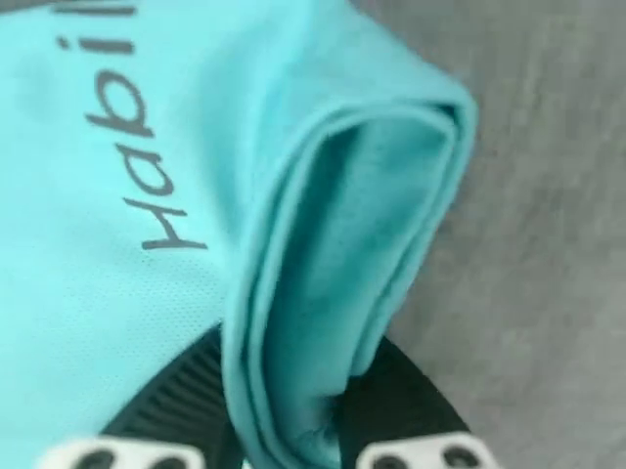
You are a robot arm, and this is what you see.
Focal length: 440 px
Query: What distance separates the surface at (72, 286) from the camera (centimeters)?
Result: 13 cm
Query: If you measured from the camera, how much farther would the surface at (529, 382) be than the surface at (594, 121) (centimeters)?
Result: 3 cm
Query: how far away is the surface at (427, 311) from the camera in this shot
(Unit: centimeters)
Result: 15 cm
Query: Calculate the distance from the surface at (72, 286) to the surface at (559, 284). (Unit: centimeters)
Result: 15 cm
